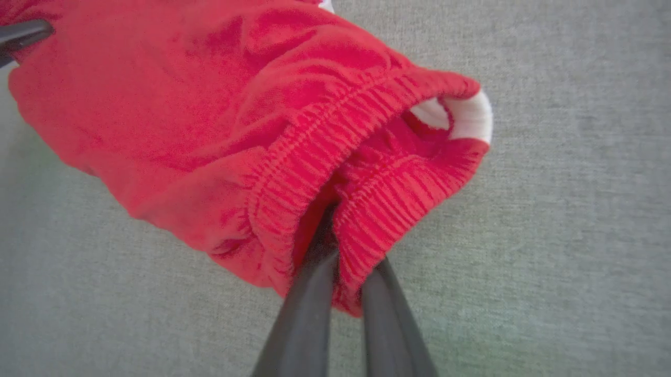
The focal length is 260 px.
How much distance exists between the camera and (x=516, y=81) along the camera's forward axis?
108 mm

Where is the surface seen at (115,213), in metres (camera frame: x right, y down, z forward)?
(-0.142, 0.017, 0.164)

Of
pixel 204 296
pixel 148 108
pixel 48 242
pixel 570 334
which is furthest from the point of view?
pixel 48 242

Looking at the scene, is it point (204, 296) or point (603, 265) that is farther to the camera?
point (204, 296)

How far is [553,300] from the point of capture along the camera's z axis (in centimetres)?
9.0

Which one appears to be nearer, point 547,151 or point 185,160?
point 547,151

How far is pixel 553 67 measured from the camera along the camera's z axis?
10.5cm

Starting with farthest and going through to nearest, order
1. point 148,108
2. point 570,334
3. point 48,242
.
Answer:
point 48,242 → point 148,108 → point 570,334

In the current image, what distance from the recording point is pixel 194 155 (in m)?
0.137

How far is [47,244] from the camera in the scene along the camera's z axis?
7.23 inches

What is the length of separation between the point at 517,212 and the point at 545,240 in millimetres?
13

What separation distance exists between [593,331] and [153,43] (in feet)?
0.855

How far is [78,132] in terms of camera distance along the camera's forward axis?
171mm

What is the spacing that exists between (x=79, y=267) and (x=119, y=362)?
0.069m

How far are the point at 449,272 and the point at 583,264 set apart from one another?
0.045 meters

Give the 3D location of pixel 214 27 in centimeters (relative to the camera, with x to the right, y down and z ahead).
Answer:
(-6.6, -8.7, 13.9)

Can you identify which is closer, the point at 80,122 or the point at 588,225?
the point at 588,225

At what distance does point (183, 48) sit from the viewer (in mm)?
154

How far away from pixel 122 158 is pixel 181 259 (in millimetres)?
74

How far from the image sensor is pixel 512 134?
10.4 centimetres

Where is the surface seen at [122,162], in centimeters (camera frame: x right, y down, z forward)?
(-12.9, -1.5, 15.4)

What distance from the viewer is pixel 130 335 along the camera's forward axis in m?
0.147

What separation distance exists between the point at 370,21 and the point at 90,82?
0.197m
